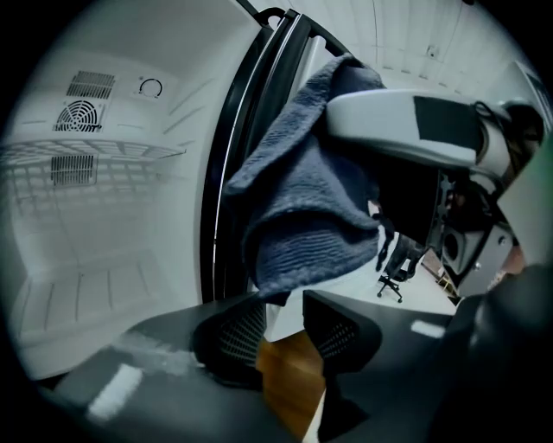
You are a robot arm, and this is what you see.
(1) What's the camera's distance to the spot at x=174, y=220?
Solution: Around 13.5 cm.
(2) How far is the spot at x=258, y=333 from me, looking through this camera?
Solution: Around 6.7 cm.
(3) Any idea how far the spot at x=222, y=178 is from the spot at x=243, y=131?
Solution: Around 4.6 cm.
(4) Depth reading at the spot at x=244, y=111?
Solution: Around 9.2 cm.
(5) Looking at this photo, what's the depth of the spot at x=244, y=107?
Solution: Around 9.1 cm.
(6) Which lies at the greater depth: the spot at x=340, y=330 or the spot at x=243, y=131?
Solution: The spot at x=243, y=131.
(7) Tell me the distance between the spot at x=244, y=107 and the spot at x=244, y=111.
Solution: Around 0.4 cm.
(8) Give the depth of the spot at x=222, y=178 relative to the camera.
Solution: Around 11.3 cm.
